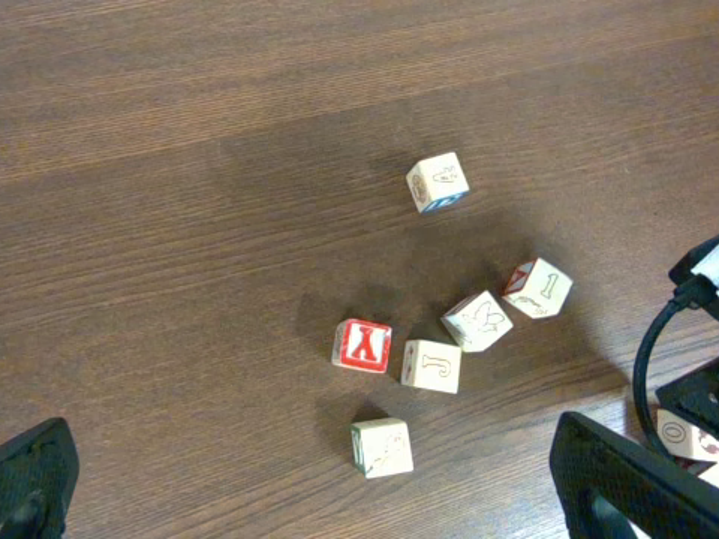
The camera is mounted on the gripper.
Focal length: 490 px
Q: What's the depth of the point at <405, 466> in this frame?
A) 20.6 cm B) 30.4 cm C) 65.9 cm D) 44.7 cm
A: B) 30.4 cm
Q: What's the depth of the point at <156, 156> in this frame?
A) 34.0 cm B) 96.3 cm C) 162.2 cm D) 57.2 cm
A: A) 34.0 cm
Q: What's the depth of the point at <538, 21> in this frame?
A) 11.5 cm B) 22.6 cm C) 44.1 cm
A: C) 44.1 cm
Q: What's the depth of the point at <56, 66> in this frame?
A) 22.4 cm B) 14.9 cm C) 33.7 cm D) 50.5 cm
A: C) 33.7 cm
Q: What's the depth of the point at <692, 345> in this frame?
A) 40.5 cm B) 22.8 cm C) 12.8 cm
A: A) 40.5 cm
Q: What's the depth of the point at <638, 255> in this frame?
A) 66.4 cm B) 107.0 cm C) 41.2 cm
A: C) 41.2 cm
Q: Would the point at <27, 396> be more than 40 cm from the camera in this shot?
A) Yes B) No
A: B) No
